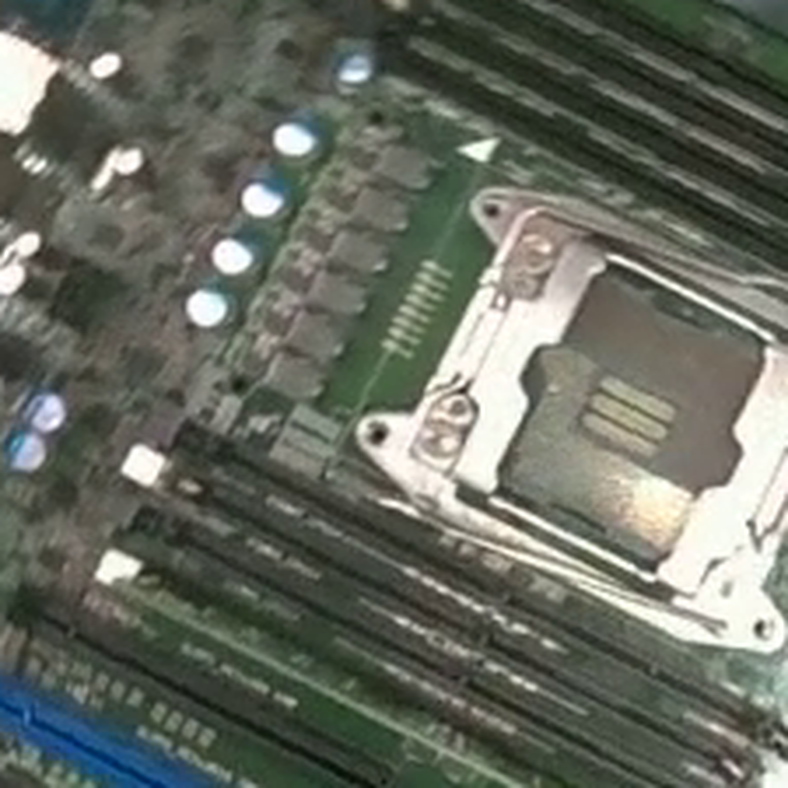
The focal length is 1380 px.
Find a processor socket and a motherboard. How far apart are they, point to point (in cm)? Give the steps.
Processor socket: at (632, 411), depth ≈ 30.1 cm
Motherboard: at (502, 422), depth ≈ 29.6 cm
Offset in the image plane ≈ 2.8 cm
Depth offset = 30.1 - 29.6 = 0.5 cm
Distance = sqrt(offset in the image plane^2 + depth offset^2) = sqrt(2.8^2 + 0.5^2) = 2.8 cm
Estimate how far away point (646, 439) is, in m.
0.300
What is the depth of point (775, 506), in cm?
29.8
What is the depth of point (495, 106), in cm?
30.3
